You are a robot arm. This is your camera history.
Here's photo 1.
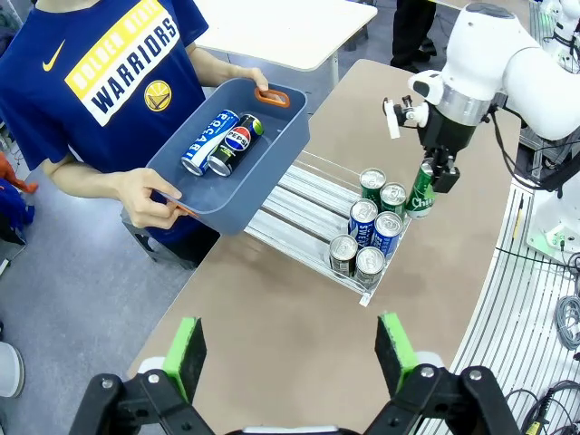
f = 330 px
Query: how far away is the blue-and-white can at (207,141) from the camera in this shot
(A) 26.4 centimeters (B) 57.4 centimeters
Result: B
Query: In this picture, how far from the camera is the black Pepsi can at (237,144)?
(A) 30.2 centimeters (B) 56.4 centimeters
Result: B
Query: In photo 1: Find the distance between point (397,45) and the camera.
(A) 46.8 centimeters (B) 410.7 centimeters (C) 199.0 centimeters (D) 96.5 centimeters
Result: C
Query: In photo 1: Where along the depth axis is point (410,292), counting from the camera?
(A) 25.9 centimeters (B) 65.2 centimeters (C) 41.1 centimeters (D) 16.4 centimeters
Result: B
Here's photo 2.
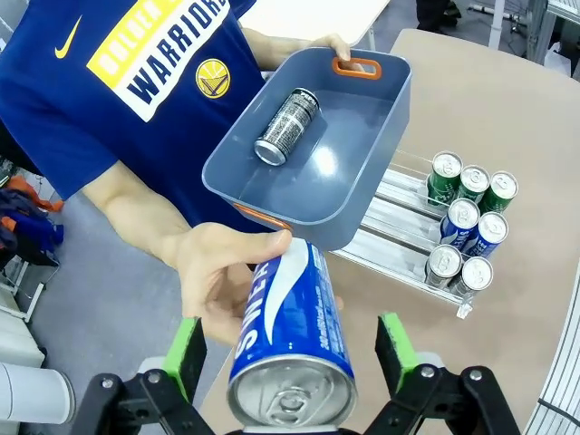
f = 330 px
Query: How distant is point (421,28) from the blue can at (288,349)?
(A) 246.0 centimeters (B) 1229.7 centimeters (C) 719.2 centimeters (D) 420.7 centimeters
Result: A
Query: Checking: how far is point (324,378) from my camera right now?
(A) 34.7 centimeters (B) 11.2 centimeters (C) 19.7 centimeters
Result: B
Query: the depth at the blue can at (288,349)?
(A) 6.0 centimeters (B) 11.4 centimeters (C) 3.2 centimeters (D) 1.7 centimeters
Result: B
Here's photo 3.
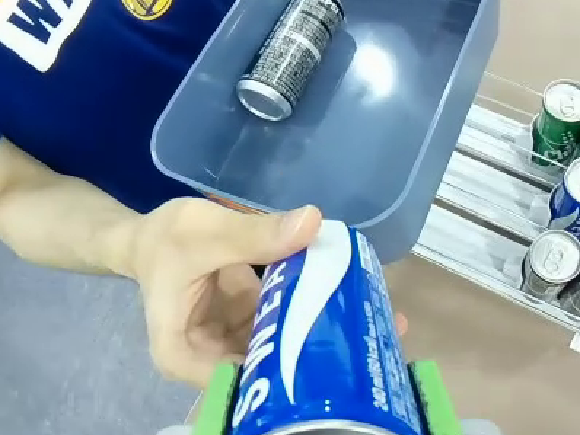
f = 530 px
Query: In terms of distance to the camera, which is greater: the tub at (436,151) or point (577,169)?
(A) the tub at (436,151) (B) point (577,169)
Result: B
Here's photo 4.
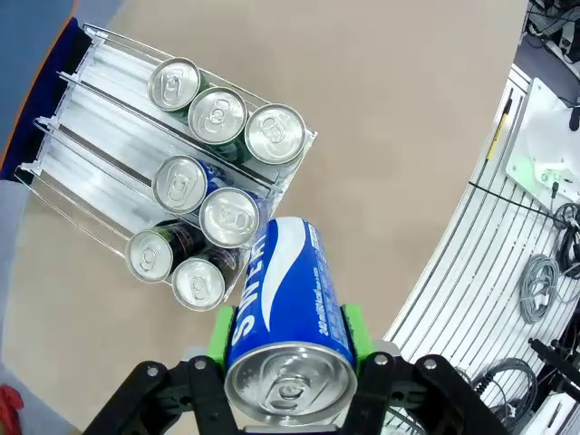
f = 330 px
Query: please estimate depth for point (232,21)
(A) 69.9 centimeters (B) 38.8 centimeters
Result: B
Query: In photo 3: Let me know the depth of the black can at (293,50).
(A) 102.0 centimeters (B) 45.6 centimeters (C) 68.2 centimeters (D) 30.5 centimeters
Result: B
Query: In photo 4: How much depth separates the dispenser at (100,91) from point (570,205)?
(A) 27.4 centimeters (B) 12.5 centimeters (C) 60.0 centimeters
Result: B
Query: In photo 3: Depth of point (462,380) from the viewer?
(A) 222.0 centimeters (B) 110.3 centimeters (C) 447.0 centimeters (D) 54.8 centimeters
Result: D
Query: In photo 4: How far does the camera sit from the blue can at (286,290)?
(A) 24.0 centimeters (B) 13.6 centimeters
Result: B
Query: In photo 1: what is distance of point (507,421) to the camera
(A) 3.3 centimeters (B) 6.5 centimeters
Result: B
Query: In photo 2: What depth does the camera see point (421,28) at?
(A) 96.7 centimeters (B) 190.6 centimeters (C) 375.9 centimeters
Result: B
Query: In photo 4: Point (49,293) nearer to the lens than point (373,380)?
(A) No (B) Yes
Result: A
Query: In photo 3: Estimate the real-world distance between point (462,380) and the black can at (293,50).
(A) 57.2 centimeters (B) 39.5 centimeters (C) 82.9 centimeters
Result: B
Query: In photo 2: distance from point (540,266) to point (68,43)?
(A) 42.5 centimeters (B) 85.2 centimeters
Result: B
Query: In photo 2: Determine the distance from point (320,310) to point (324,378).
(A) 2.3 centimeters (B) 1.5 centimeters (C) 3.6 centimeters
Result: C
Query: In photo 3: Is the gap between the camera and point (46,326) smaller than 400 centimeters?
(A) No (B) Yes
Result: B
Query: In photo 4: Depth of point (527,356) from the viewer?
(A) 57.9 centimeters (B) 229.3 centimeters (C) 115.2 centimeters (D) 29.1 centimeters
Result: A
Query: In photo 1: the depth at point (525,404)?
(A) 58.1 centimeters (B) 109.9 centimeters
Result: A
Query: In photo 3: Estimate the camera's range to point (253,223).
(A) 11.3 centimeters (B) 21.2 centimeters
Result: B
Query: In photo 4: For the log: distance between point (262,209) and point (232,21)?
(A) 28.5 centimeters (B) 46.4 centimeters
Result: A
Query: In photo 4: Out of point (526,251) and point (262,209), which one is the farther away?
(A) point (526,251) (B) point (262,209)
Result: A
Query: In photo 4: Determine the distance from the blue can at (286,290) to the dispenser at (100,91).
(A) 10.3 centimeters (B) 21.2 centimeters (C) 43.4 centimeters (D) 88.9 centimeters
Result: C
